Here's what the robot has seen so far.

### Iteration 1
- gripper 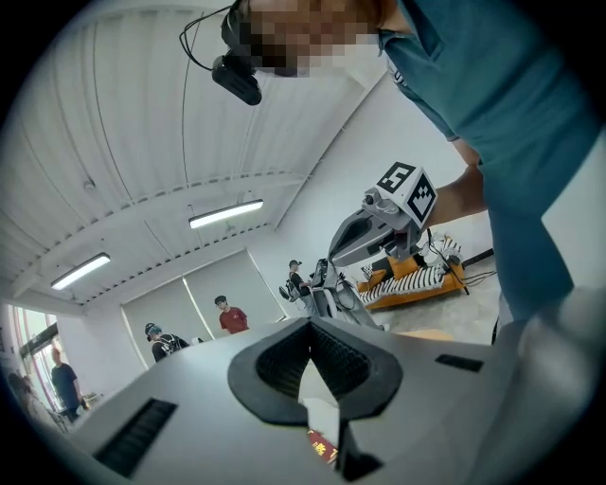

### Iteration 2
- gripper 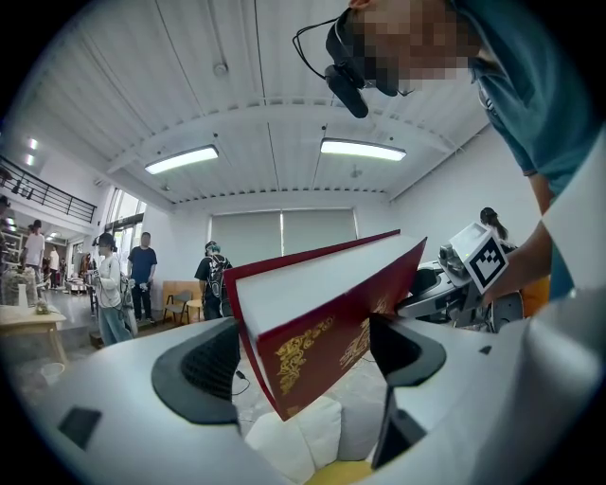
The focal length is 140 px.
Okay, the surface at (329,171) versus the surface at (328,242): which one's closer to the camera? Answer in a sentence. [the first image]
Out of the surface at (329,171) and the surface at (328,242), closest to the camera is the surface at (329,171).

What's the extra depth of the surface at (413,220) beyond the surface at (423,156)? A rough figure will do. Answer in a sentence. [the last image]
The surface at (413,220) is more remote from the camera than the surface at (423,156) by 0.9 m.

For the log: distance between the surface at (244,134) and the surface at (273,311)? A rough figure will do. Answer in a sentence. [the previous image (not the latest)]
The distance separating the surface at (244,134) and the surface at (273,311) is roughly 3.7 m.

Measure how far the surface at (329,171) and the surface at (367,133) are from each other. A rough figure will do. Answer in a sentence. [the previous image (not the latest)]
The surface at (329,171) and the surface at (367,133) are 0.9 m apart.

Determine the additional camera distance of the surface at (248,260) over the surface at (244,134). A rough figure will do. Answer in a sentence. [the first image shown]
The surface at (248,260) is farther from the camera than the surface at (244,134) by 2.3 m.

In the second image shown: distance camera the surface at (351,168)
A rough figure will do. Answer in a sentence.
Measured from the camera, the surface at (351,168) is 2.4 m away.

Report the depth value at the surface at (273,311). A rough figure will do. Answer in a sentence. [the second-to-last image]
The range from the camera to the surface at (273,311) is 3.5 m.

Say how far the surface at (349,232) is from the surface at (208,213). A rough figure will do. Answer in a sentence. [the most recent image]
A straight line from the surface at (349,232) to the surface at (208,213) would be 3.3 m long.

